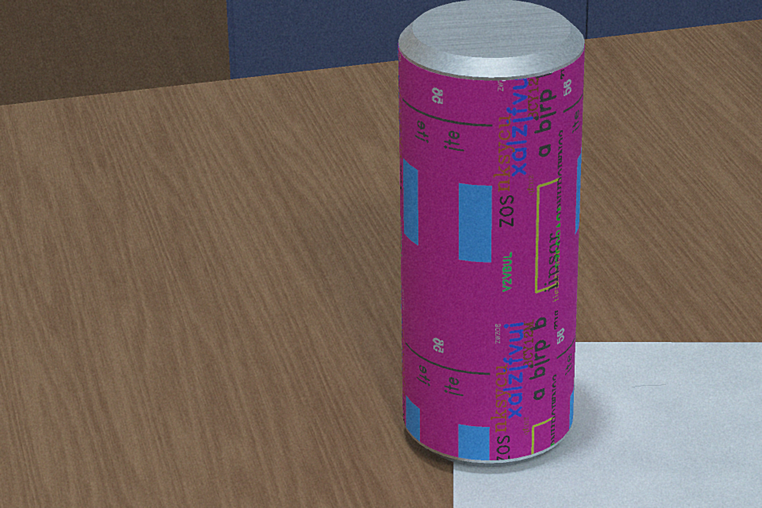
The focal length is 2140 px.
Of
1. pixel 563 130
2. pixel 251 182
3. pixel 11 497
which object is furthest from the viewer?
pixel 251 182

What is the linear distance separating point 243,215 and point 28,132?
121 millimetres

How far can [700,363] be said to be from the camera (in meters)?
0.701

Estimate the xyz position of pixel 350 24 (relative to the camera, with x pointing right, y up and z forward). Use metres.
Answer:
(-0.029, 0.218, 2.031)

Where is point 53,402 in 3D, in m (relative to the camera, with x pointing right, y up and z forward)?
(-0.106, -0.048, 0.690)

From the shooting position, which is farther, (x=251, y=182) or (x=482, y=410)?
(x=251, y=182)

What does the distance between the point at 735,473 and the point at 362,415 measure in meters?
0.119

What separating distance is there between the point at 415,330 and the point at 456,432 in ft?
0.110

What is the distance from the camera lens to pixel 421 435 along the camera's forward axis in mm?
651

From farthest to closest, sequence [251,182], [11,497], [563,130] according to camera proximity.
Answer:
1. [251,182]
2. [11,497]
3. [563,130]

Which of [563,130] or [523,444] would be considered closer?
[563,130]

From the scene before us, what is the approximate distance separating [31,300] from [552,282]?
0.215 meters

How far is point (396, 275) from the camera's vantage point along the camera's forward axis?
76.2 cm

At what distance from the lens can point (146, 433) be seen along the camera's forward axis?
0.672 metres

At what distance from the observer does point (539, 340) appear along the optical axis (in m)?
0.629

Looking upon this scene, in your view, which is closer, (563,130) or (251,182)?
(563,130)

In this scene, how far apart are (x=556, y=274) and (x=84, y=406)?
0.544 feet

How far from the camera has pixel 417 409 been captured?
0.649m

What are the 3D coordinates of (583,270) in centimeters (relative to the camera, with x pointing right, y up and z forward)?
(7.2, -0.6, 76.4)

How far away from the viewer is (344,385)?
696mm

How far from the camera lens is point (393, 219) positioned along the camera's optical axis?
31.55 inches

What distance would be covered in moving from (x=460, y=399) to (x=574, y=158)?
81mm

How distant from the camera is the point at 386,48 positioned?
6.706ft
